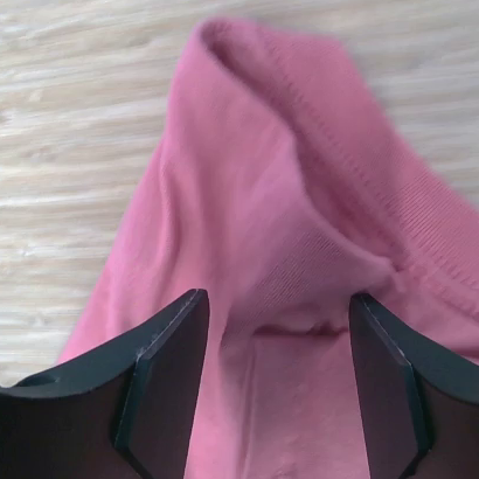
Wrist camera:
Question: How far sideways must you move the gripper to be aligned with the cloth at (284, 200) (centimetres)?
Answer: 0.3 cm to the right

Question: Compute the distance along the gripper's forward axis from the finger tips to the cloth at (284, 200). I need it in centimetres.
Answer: approximately 2.1 cm

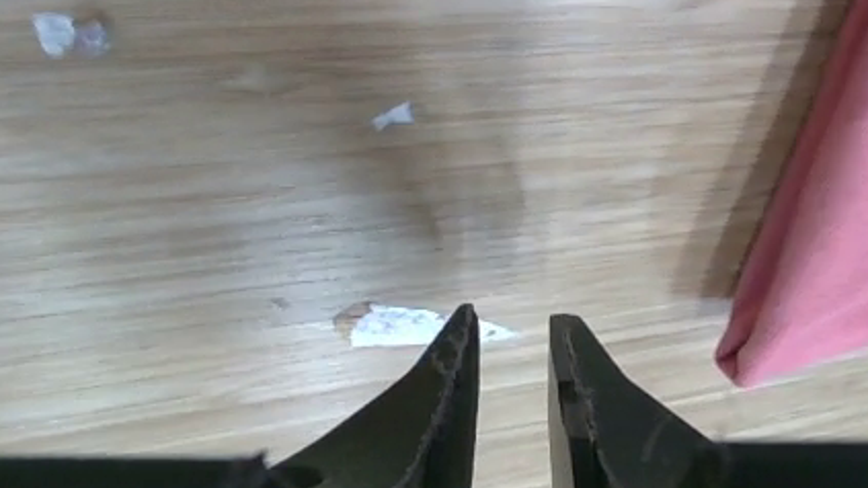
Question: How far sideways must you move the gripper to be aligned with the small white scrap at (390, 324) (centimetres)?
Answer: 2.5 cm to the left

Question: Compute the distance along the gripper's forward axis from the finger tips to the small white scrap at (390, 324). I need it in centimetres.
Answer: approximately 0.6 cm

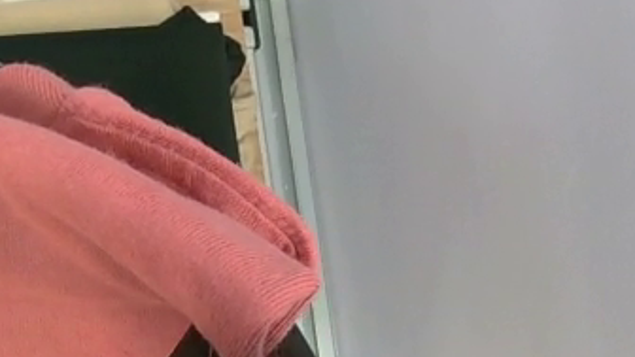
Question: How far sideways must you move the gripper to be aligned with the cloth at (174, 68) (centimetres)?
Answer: 2.8 cm to the left

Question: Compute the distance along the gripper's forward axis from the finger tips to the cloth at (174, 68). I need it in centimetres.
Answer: approximately 13.4 cm

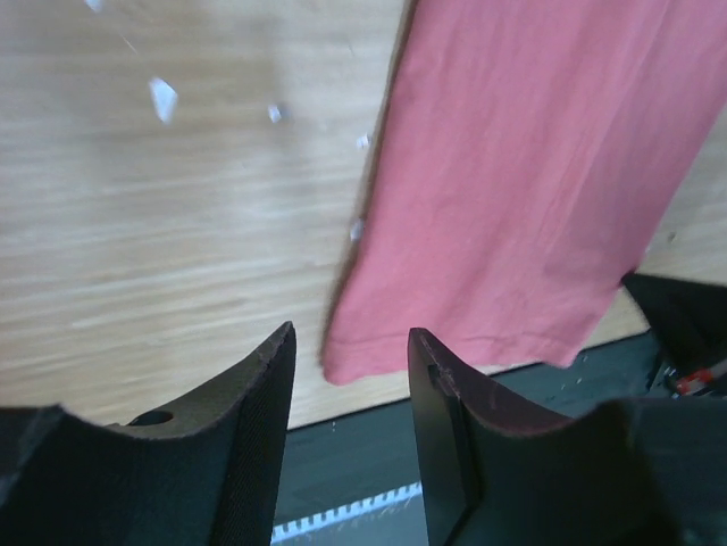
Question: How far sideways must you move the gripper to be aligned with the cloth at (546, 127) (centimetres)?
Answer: 11.3 cm to the right

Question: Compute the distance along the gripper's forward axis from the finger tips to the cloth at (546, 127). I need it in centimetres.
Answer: approximately 15.3 cm

